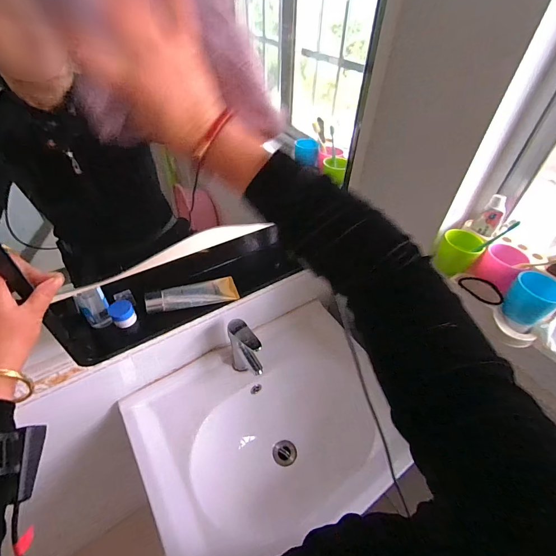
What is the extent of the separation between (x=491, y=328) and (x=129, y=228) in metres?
0.862

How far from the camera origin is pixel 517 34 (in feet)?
1.381

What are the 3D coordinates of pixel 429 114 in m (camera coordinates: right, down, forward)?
(0.286, -0.309, 0.574)

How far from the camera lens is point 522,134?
550 mm

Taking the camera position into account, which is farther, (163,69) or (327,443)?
(327,443)

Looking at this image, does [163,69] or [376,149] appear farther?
[376,149]

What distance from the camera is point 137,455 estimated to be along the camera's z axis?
2.247ft

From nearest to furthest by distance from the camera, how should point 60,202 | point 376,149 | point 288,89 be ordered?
point 376,149, point 60,202, point 288,89

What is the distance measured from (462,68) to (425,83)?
70 mm

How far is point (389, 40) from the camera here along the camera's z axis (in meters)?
0.581

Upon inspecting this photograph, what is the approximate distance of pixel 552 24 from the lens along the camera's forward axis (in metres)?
0.437

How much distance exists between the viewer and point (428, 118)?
1.896 feet

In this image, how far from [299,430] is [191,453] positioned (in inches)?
11.77

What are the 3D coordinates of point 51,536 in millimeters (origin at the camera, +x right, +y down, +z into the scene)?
(-454, 518, 655)

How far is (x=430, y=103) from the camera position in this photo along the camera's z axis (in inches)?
22.31

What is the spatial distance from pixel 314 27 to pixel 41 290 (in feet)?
3.779

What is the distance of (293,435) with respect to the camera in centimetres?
86.6

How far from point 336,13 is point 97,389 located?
1.274m

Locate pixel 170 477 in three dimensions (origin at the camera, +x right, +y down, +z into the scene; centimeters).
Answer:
(-22.1, 41.2, 66.5)

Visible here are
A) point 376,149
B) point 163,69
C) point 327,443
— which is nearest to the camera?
point 163,69

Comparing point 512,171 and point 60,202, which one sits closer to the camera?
point 512,171

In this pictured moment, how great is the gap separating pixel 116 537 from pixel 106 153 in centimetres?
86.5

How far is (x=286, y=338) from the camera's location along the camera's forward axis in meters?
0.902
